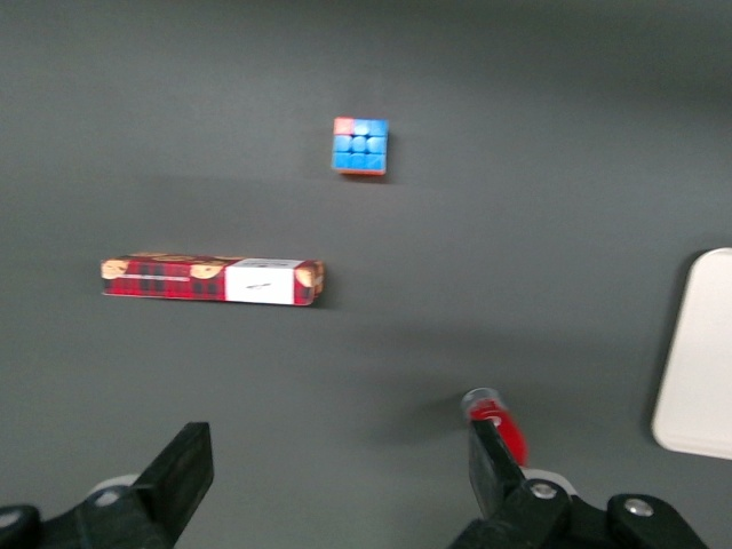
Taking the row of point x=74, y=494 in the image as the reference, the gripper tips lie above it.
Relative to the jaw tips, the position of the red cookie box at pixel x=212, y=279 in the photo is higher.
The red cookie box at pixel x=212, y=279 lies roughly 36 cm from the fingertips.
